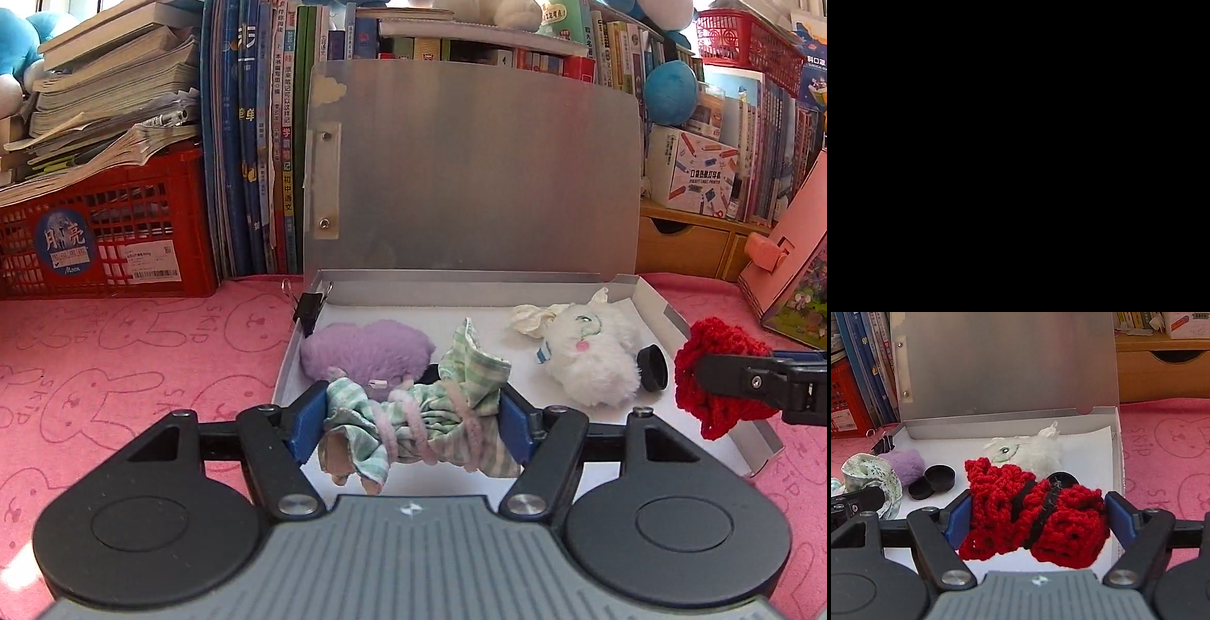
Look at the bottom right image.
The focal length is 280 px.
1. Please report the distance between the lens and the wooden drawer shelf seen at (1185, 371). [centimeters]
30.1
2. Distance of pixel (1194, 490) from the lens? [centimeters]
22.6
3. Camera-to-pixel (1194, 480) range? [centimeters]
23.4
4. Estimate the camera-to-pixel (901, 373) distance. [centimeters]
37.9
